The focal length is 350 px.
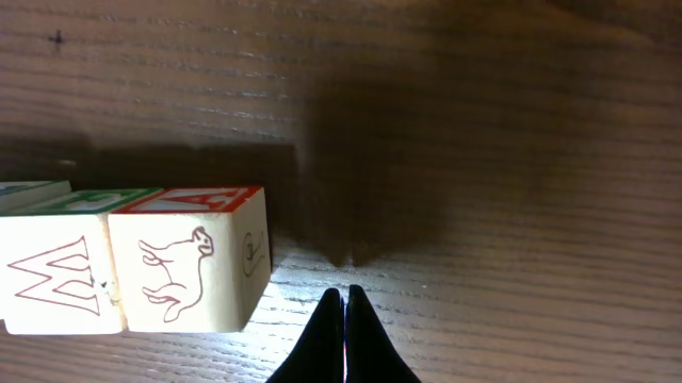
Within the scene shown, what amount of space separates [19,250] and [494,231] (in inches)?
4.91

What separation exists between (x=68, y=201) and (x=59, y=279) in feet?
0.07

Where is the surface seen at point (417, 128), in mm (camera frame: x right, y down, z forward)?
(23, -18, 100)

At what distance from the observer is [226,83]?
3.90 inches

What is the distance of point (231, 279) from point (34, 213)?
0.05 meters

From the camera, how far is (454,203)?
10.4 cm

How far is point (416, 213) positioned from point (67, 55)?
0.368ft

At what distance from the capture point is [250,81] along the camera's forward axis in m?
0.10

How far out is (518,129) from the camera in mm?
98

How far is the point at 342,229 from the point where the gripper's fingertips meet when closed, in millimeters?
26

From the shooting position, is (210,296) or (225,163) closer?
(210,296)

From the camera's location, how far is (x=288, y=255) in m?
0.11

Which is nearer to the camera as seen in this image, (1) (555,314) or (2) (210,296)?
(2) (210,296)

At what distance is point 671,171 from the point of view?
3.90 inches

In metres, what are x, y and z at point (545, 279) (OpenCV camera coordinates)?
(0.065, 0.028, 0.108)

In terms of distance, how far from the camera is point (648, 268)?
106 millimetres

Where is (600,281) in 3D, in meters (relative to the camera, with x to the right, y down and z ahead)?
(0.082, 0.029, 0.107)

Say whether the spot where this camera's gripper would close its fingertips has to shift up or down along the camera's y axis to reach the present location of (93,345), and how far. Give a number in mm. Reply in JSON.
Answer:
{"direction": "down", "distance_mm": 20}

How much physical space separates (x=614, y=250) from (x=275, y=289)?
0.11 metres

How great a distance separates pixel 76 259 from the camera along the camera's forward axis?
8.0 cm

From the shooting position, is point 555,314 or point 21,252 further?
point 555,314

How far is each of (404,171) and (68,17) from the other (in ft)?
0.35

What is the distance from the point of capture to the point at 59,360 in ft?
0.40

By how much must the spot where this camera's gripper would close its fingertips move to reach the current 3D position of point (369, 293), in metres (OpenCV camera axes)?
(0.010, -0.002, 0.016)

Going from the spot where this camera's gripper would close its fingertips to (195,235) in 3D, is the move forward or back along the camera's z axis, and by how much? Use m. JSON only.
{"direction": "back", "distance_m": 0.017}
